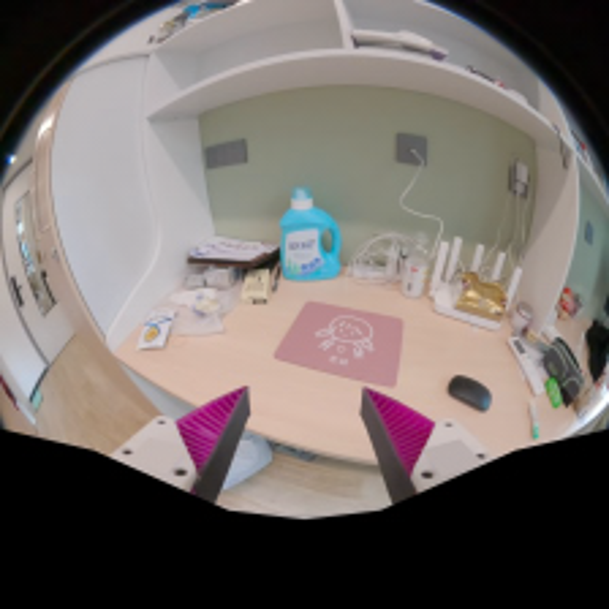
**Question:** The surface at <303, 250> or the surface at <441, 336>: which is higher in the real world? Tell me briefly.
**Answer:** The one that's higher is the surface at <303, 250>.

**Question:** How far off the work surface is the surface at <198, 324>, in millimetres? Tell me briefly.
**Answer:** Measured up from the work surface, the surface at <198, 324> is at 17 millimeters.

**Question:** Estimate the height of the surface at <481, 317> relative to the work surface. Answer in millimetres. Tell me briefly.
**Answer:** Measured up from the work surface, the surface at <481, 317> is at 34 millimeters.

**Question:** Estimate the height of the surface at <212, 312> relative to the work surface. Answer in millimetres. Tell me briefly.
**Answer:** Relative to the work surface, the height of the surface at <212, 312> is 27 millimeters.

